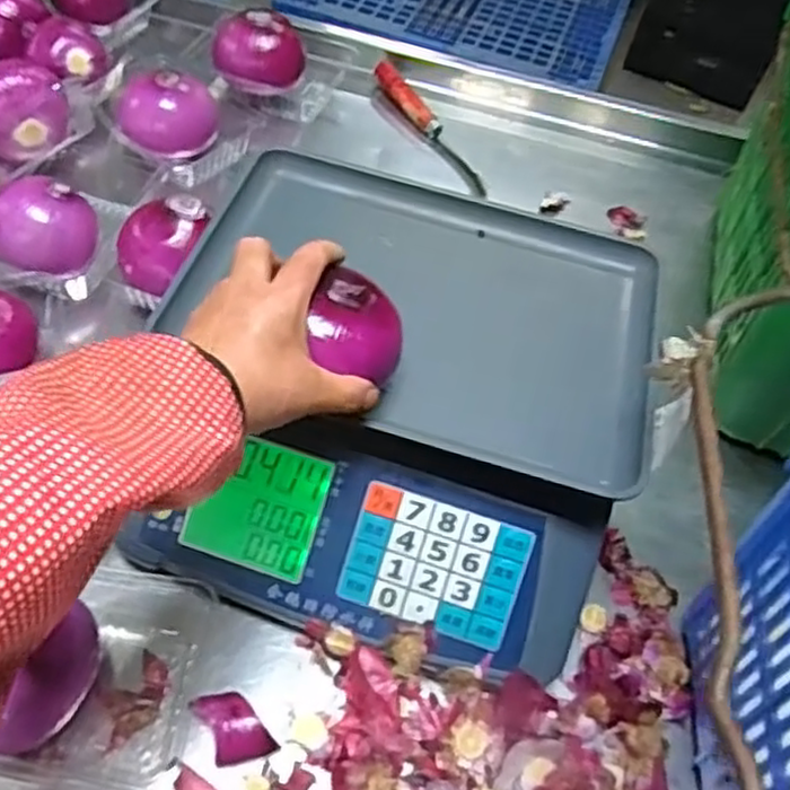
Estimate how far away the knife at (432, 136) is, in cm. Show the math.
Opposite edges: (375, 65), (486, 198)
Actual size across the line of sight: about 19.3 cm
Size in pixels = sqrt((486 - 375)^2 + (198 - 65)^2) = 173 px
Focal length: about 780 px
Distance from the camera = focal length * actual size / size in pixels = 780 * 19.3 / 173 = 87.0 cm
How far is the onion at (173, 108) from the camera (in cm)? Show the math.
Opposite edges: (113, 114), (219, 114)
Actual size across the line of sight: about 10.9 cm
Size in pixels = 219 - 113 = 106 px
Distance from the camera = focal length * actual size / size in pixels = 780 * 10.9 / 106 = 80.2 cm
